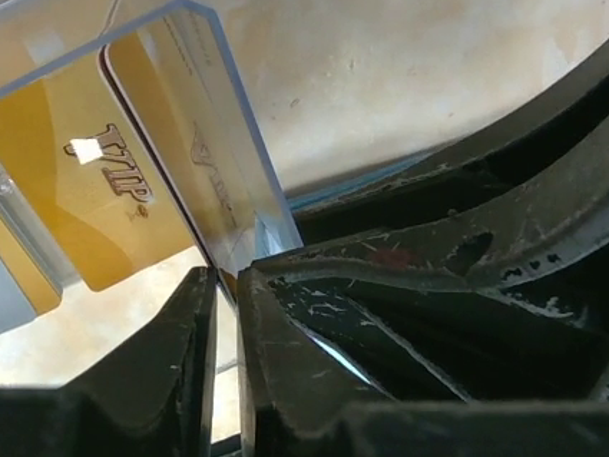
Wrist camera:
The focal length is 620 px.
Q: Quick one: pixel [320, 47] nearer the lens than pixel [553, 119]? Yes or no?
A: No
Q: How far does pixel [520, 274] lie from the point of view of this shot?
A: Approximately 8.6 centimeters
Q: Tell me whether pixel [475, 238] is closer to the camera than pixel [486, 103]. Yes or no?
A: Yes
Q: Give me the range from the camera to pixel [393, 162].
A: Approximately 22.7 centimeters
